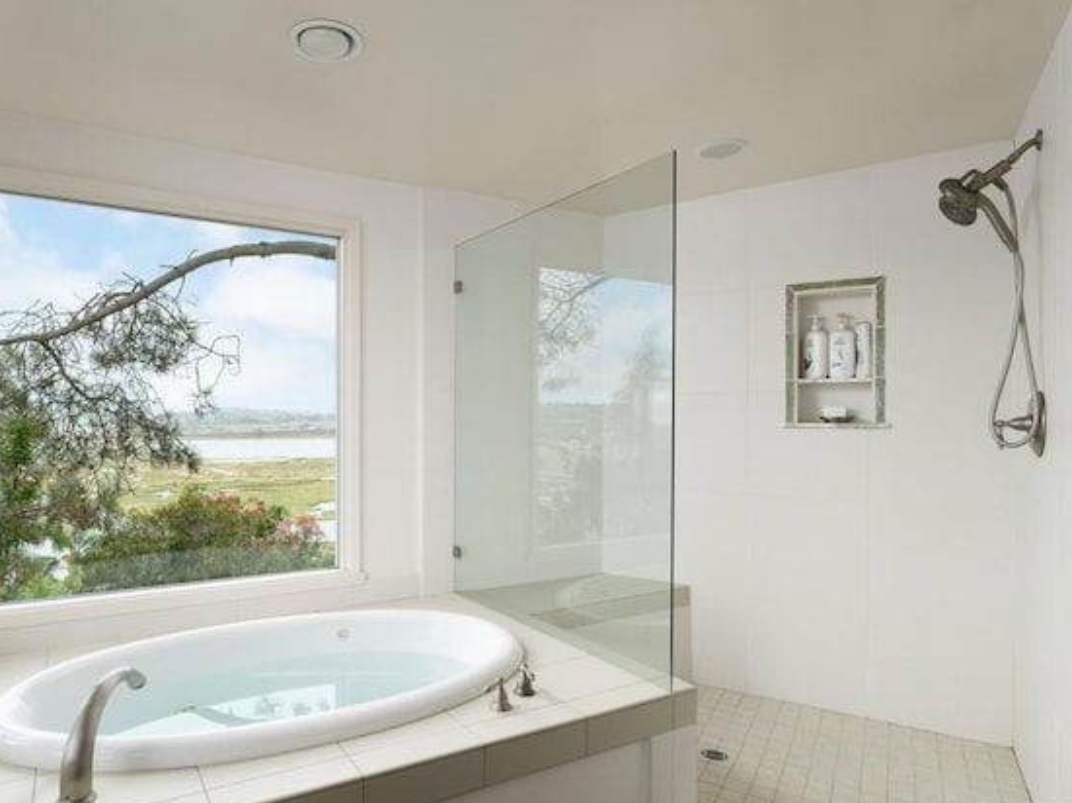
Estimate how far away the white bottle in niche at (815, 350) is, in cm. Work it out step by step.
Endpoints: (816, 313), (816, 380)
Actual size: about 29.6 cm
Size in pixels = 380 - 313 = 67 px
Focal length: about 700 px
Distance from the camera = focal length * actual size / size in pixels = 700 * 29.6 / 67 = 309.3 cm
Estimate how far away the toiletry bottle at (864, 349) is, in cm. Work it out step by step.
Endpoints: (863, 320), (864, 379)
Actual size: about 25.1 cm
Size in pixels = sqrt((864 - 863)^2 + (379 - 320)^2) = 59 px
Distance from the camera = focal length * actual size / size in pixels = 700 * 25.1 / 59 = 297.8 cm
